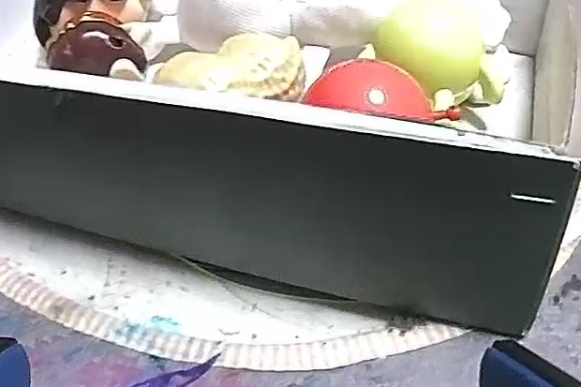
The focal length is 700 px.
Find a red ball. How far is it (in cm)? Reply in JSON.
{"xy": [370, 89], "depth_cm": 23.6}
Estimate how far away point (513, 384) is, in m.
0.118
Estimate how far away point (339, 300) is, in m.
0.231
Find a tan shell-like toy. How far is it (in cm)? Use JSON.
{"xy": [244, 66], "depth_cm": 27.0}
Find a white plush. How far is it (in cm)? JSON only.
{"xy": [302, 1], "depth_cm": 30.9}
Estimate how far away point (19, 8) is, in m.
0.361
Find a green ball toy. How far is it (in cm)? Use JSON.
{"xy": [428, 44], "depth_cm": 26.8}
